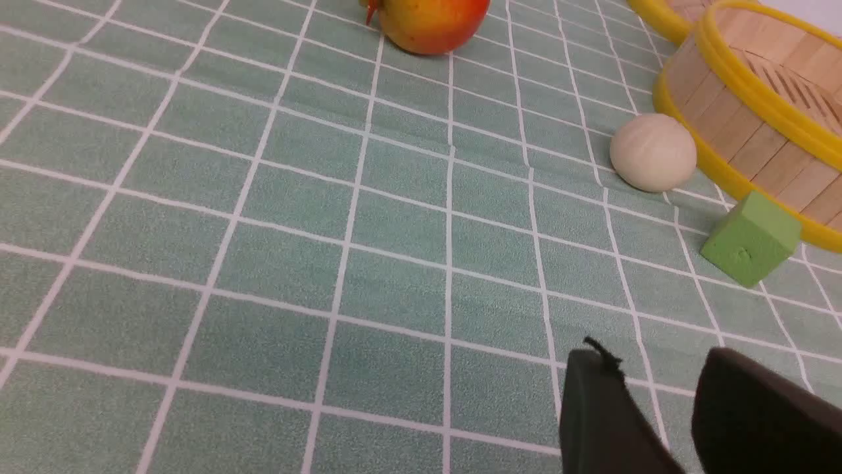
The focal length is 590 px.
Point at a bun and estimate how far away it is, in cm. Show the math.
Location: (652, 151)
Endpoints: (632, 119), (674, 187)
Size in pixels = √((674 − 632)² + (187 − 119)²) = 80 px
Physical size ≈ 4.7 cm
Distance = focal length × physical size ÷ size in pixels = 590 × 4.7 ÷ 80 = 34.7 cm
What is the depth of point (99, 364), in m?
0.19
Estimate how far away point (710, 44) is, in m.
0.40
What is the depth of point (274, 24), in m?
0.35
